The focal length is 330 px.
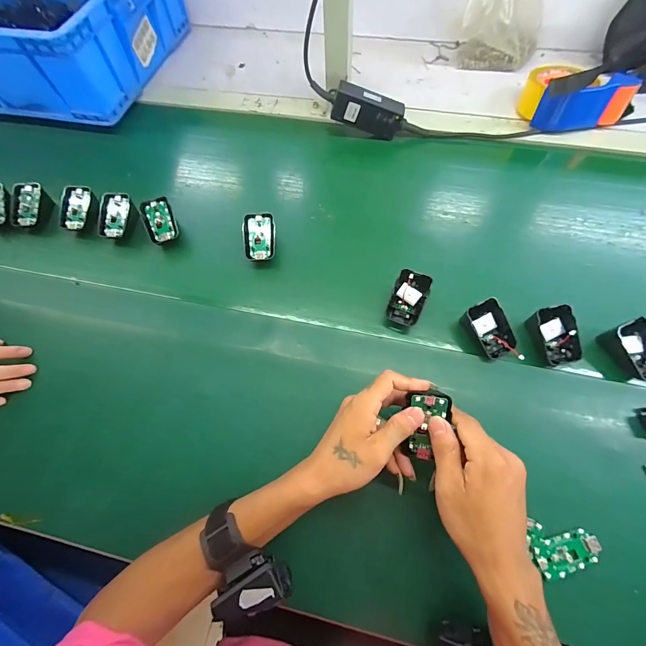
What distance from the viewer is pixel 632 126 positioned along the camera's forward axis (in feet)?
1.81

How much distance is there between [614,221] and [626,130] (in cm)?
20.4

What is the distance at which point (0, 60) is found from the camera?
0.56m

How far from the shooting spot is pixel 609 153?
1.850ft

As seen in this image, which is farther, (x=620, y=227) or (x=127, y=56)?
(x=127, y=56)

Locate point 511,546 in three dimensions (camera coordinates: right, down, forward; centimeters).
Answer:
(14.6, 17.4, 25.4)

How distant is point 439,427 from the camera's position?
30.2 centimetres

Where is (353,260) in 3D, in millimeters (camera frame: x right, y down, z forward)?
(67, -134, 704)

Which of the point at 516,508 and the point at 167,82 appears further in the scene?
the point at 167,82

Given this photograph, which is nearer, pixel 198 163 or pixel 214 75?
pixel 198 163

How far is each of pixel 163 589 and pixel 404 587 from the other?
0.771 ft

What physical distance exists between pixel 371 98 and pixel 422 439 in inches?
20.37

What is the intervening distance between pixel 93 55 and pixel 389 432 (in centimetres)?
74.7

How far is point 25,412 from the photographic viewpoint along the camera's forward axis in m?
0.42

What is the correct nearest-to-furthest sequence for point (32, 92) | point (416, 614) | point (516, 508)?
point (516, 508)
point (416, 614)
point (32, 92)

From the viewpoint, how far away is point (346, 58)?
0.52 meters

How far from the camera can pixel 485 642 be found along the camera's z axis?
0.915ft

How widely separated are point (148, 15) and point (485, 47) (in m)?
0.67

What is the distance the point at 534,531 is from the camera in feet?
1.10

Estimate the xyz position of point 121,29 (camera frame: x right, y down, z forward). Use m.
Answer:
(-0.361, -0.527, 0.587)

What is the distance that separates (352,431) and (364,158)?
539 mm

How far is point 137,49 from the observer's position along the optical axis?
63.9cm

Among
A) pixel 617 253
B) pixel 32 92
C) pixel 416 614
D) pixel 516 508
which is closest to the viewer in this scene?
pixel 516 508
